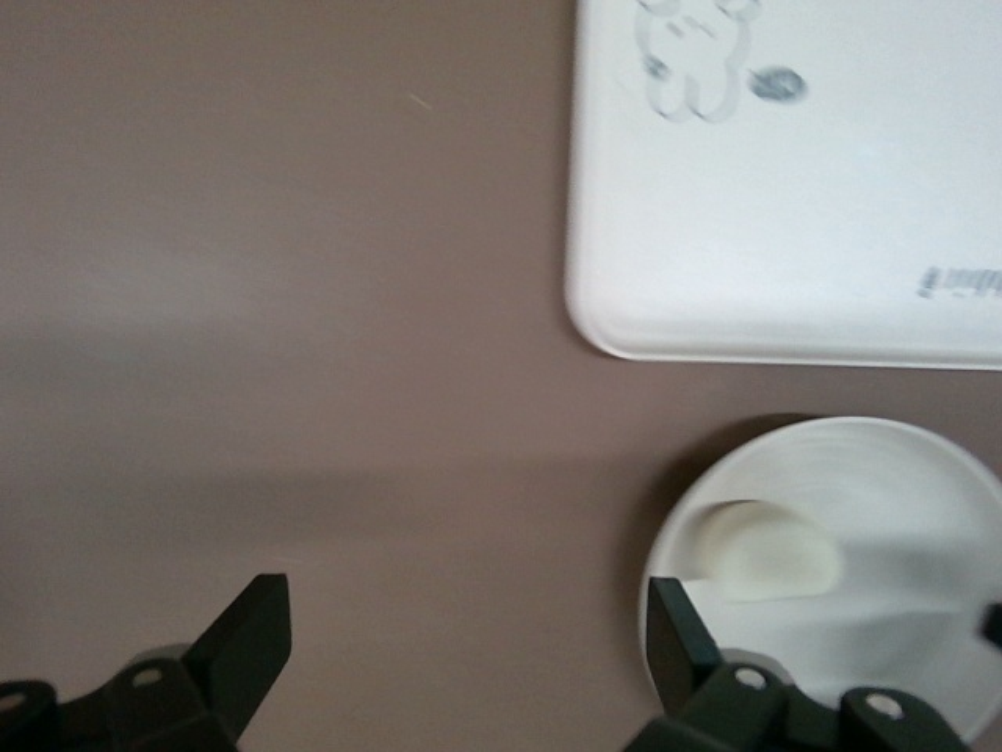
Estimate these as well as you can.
Prompt: If the goal is to get the bun nearer the photo's vertical midline, should I tap its right or left side?
Response: right

Prompt: Of the two sideways gaps around the bun, is the gap to the left border the larger one?
Response: yes

